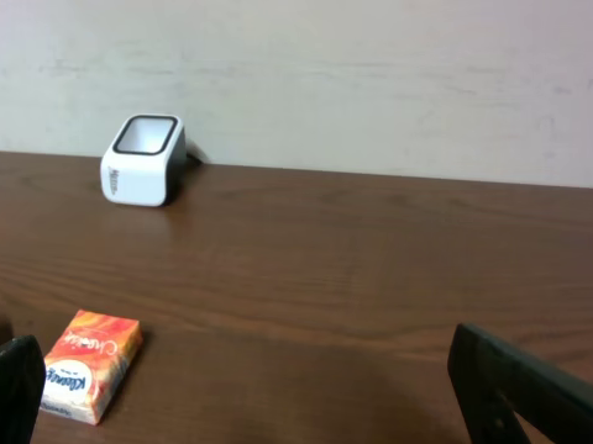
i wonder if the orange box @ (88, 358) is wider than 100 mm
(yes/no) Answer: no
